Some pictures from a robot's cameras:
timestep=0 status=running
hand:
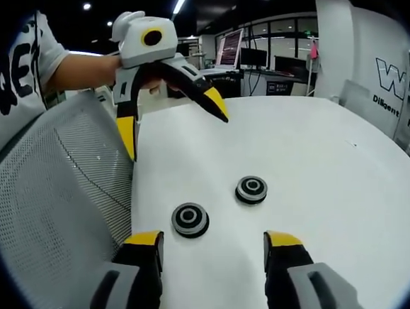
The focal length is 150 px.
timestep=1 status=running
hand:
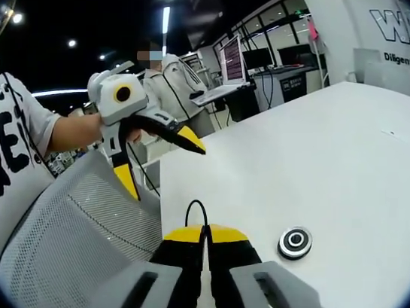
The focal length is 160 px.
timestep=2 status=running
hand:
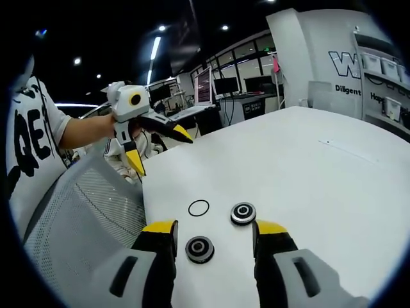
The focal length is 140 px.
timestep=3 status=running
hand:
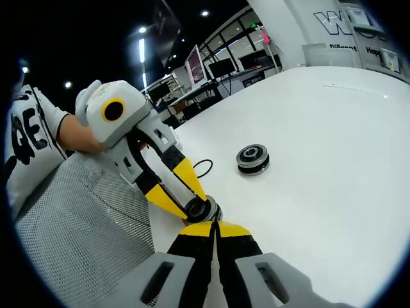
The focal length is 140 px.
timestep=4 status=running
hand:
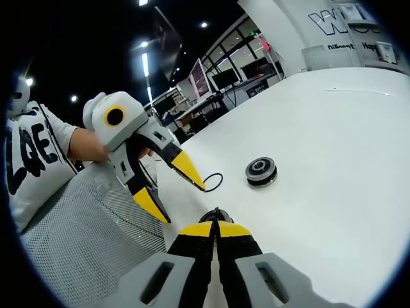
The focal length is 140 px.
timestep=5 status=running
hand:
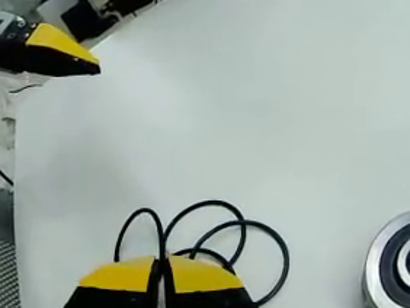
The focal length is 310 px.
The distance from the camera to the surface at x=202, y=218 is 6.0 inches.
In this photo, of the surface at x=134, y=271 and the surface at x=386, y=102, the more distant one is the surface at x=386, y=102.
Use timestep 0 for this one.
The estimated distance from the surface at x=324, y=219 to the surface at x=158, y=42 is 12.6 inches.
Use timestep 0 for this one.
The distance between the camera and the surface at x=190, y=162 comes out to 10.7 inches.
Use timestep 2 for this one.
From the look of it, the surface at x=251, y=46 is 105.9 inches from the camera.
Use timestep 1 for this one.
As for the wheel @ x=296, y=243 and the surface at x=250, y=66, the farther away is the surface at x=250, y=66.
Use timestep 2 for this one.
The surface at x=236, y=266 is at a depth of 5.5 inches.
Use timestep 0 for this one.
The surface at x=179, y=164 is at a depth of 10.7 inches.
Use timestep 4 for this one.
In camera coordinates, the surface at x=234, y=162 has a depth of 9.8 inches.
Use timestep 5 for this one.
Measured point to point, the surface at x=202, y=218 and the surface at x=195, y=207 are 0.4 inches apart.
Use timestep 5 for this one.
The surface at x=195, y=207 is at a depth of 6.3 inches.
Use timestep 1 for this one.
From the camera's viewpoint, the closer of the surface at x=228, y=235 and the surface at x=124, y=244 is the surface at x=228, y=235.
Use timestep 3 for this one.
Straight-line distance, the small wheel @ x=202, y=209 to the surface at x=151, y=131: 4.0 inches.
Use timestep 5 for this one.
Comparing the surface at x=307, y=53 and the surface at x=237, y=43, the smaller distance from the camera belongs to the surface at x=307, y=53.
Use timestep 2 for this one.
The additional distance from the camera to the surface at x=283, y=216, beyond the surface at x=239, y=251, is 1.3 inches.
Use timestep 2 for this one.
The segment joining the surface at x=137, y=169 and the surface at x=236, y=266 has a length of 8.0 inches.
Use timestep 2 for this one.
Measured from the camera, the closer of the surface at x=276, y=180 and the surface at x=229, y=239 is the surface at x=229, y=239.
